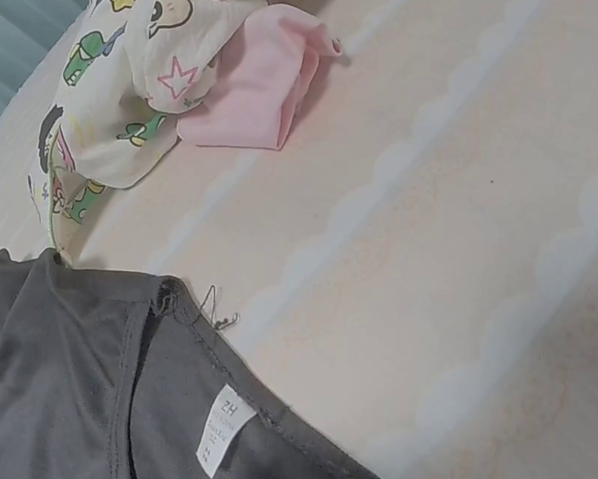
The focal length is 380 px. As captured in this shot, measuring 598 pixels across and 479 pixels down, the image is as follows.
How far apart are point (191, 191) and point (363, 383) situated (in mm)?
149

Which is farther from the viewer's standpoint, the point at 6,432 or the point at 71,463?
the point at 6,432

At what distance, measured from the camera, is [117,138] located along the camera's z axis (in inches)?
9.12

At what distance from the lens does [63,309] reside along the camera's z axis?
188mm

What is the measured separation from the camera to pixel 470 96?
17.5 centimetres

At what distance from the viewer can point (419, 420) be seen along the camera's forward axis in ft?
0.388

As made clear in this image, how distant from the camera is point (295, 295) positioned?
0.529 feet

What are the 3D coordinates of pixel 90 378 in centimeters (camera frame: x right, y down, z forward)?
(-10.3, 7.1, 16.8)

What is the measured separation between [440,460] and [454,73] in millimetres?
163

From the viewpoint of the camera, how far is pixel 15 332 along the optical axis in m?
0.203

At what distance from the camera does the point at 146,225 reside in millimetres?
229

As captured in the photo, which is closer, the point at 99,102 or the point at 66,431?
the point at 66,431

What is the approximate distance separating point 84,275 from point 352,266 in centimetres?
14.0

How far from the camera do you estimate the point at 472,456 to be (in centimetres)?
10.7

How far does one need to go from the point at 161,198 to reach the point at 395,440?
19.0cm

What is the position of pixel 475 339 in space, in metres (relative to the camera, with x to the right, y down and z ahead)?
(0.058, 0.029, 0.125)

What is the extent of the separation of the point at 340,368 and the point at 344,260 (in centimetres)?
4.4

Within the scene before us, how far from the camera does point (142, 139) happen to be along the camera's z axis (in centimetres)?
23.6

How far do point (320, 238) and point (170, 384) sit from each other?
91mm

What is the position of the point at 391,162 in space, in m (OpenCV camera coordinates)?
(0.041, -0.033, 0.176)

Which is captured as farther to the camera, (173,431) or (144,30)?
(144,30)
